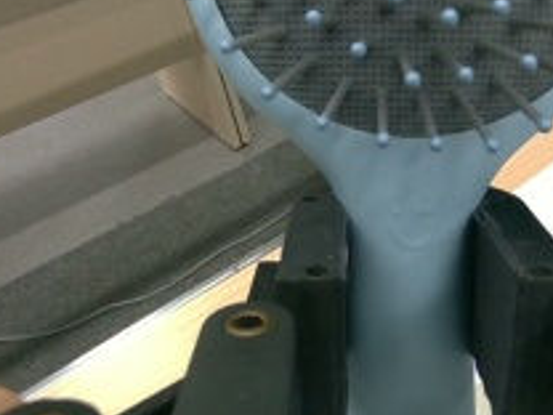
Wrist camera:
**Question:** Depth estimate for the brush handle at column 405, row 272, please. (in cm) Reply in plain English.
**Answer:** That's 9 cm.

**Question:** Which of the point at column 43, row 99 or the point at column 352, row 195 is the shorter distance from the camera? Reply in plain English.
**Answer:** The point at column 352, row 195 is nearer.

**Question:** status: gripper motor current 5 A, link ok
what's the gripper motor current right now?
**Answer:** 5 A

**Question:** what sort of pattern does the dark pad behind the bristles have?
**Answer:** a fine grid of tiny dots

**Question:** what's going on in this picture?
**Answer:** a black gripper is holding a blue hairbrush by its handle, with a wooden surface, grey flooring and a thin cable behind it.

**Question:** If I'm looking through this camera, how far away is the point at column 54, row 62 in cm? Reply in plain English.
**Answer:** Maybe 144 cm.

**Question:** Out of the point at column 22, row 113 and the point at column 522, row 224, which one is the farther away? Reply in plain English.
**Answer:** Farther: the point at column 22, row 113

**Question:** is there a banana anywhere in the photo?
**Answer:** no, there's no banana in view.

